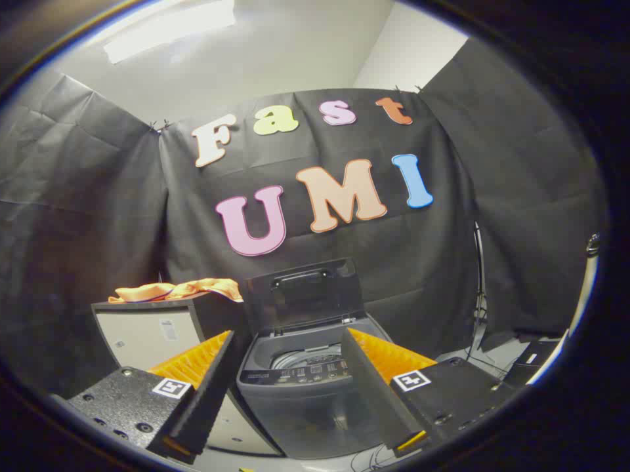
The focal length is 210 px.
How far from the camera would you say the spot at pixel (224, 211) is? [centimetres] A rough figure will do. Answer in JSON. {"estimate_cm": 92}
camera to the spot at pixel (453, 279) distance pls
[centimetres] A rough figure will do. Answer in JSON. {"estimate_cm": 95}
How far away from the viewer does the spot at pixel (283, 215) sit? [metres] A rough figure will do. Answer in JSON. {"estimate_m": 0.93}
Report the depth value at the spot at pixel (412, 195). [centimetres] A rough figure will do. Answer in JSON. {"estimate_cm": 100}
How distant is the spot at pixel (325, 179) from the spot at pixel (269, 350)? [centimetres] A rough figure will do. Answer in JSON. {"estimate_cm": 83}
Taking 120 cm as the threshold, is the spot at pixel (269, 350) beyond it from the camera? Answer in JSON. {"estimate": false}
